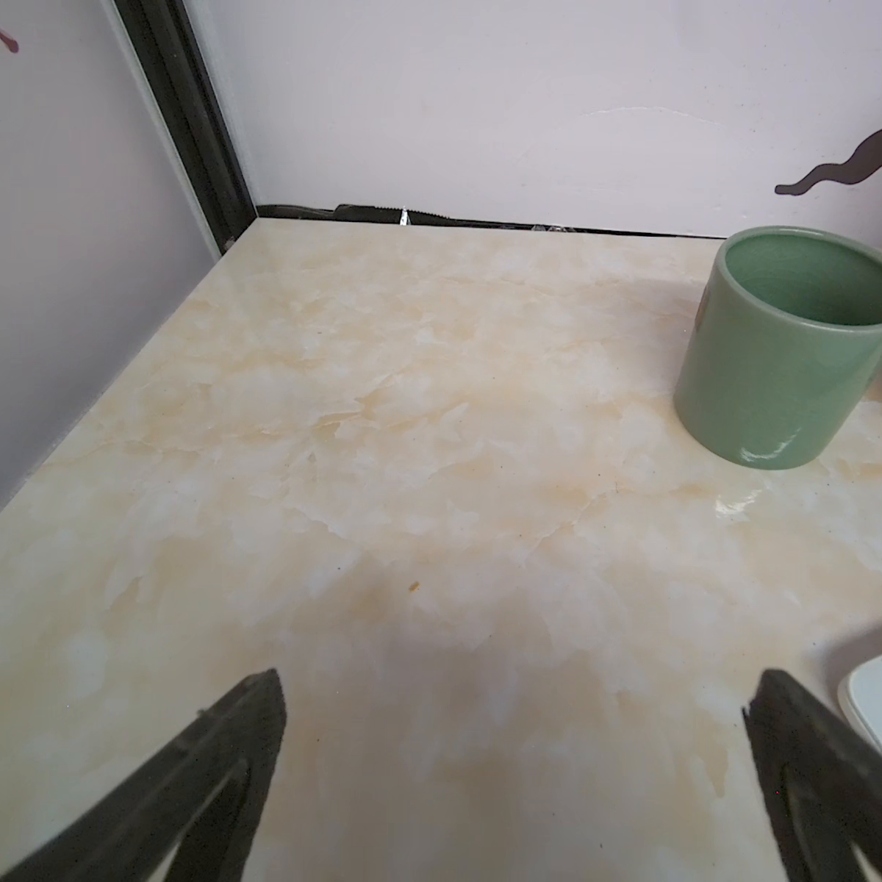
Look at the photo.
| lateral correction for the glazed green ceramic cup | right |
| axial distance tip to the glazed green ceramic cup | 12 cm |
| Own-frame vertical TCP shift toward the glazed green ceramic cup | up |
